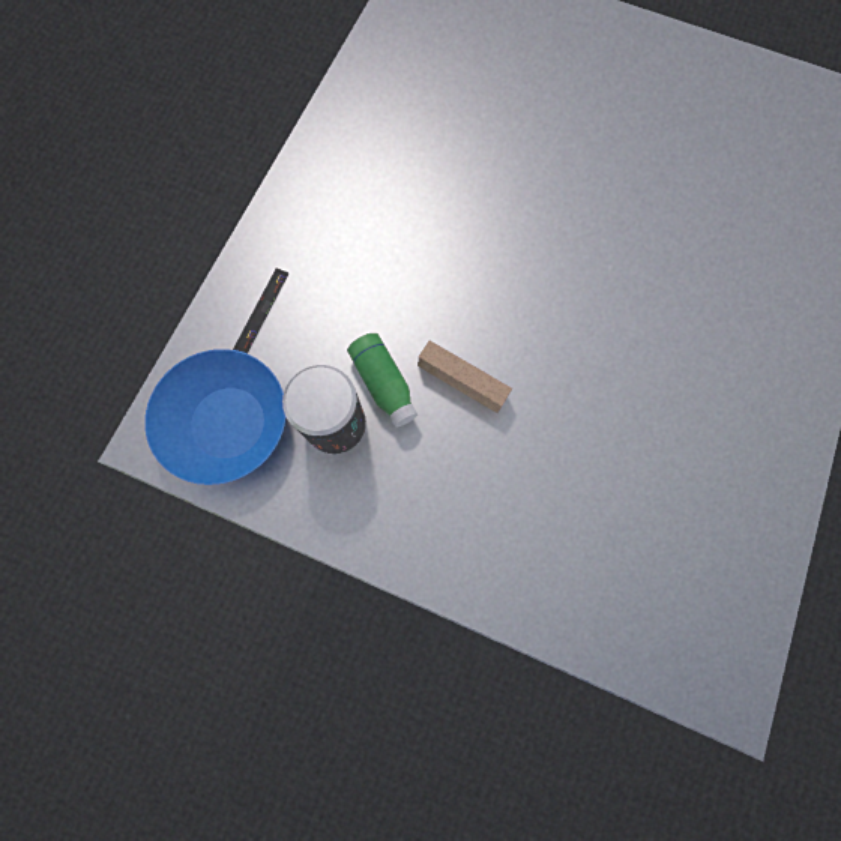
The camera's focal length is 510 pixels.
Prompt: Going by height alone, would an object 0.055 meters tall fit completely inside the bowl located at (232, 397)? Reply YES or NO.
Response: NO

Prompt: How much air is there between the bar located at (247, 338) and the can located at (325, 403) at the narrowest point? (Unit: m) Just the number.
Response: 0.106

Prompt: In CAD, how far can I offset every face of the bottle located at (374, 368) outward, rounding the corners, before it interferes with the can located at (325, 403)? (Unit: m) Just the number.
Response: 0.016

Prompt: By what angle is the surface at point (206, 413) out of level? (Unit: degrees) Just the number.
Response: 0

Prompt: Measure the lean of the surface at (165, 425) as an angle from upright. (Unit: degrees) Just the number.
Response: 43

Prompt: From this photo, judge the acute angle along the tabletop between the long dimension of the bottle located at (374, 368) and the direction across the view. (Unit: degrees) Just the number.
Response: 61

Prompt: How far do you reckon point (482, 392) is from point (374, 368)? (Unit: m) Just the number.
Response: 0.128

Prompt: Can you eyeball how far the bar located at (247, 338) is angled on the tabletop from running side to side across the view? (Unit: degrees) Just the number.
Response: 68

